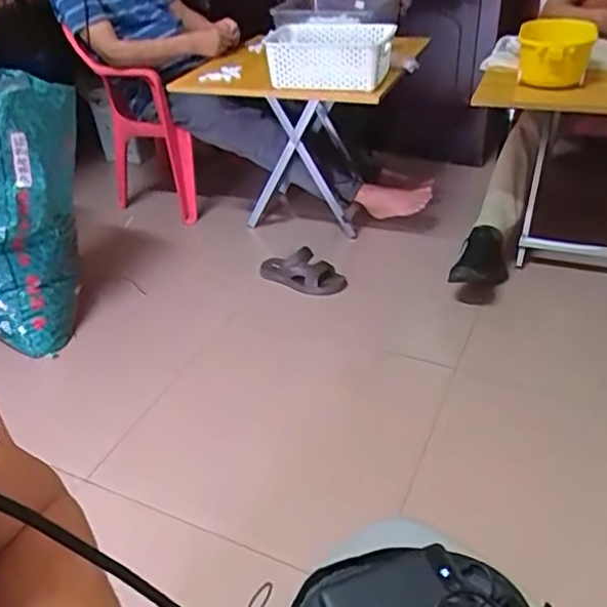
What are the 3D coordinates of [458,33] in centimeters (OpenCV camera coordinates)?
(51.8, -90.2, 208.0)

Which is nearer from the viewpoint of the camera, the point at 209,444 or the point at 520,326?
the point at 520,326

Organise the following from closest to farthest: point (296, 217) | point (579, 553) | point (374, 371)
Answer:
point (579, 553) → point (374, 371) → point (296, 217)

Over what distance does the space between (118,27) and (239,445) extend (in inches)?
54.74

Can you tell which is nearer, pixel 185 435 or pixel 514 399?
pixel 514 399

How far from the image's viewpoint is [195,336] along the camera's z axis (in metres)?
2.07

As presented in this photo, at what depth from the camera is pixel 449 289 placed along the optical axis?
1764 mm

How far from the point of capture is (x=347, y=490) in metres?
1.96

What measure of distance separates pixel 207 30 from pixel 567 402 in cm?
150.6

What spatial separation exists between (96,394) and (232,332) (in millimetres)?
518

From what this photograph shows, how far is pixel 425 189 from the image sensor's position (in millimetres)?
2055

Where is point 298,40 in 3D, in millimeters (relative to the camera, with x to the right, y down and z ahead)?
(-13, -704, 1654)

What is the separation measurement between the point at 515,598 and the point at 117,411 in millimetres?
1613

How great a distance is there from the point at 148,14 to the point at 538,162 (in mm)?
1270

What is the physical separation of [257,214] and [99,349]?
708 millimetres

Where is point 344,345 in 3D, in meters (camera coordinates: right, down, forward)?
(0.126, 0.130, 1.912)

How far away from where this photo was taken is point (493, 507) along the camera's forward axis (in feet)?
5.66

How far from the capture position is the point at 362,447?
1.96 m

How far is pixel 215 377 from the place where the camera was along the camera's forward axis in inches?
80.20

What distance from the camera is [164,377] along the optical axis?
205.3cm

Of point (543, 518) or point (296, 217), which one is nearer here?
point (543, 518)

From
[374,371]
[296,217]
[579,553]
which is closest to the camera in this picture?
[579,553]

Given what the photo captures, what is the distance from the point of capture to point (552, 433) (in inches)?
63.75
